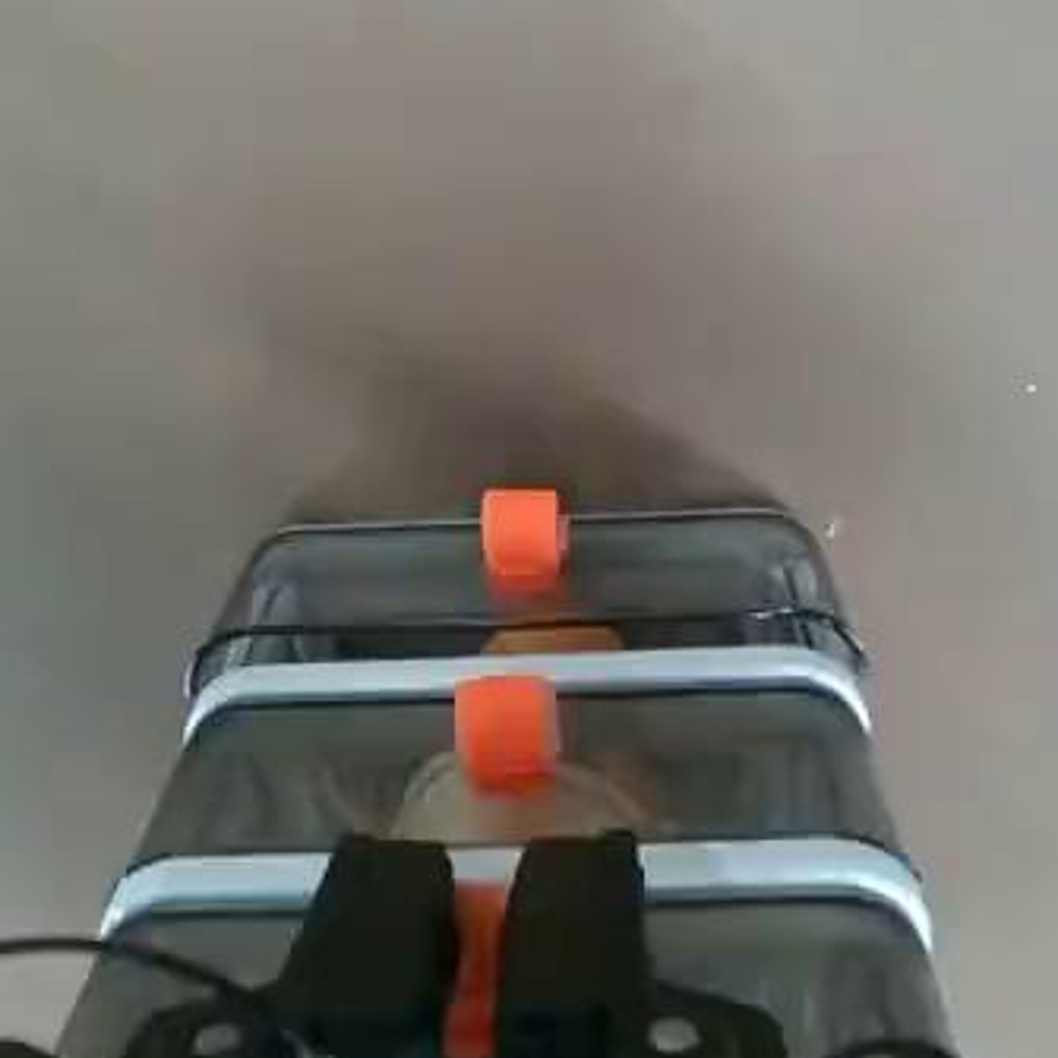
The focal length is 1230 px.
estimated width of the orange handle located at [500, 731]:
1.7 centimeters
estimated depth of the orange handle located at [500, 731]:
20.2 centimeters
